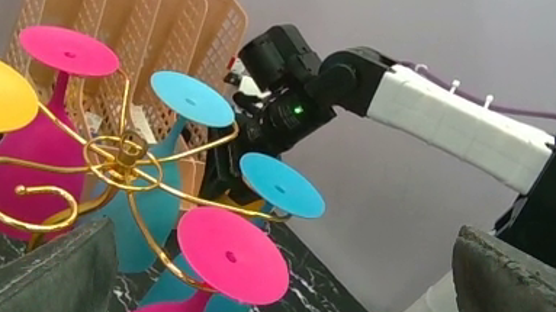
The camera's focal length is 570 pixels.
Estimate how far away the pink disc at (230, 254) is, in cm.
33.5
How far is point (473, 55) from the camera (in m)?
0.86
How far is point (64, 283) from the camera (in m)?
0.12
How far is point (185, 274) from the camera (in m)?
0.31
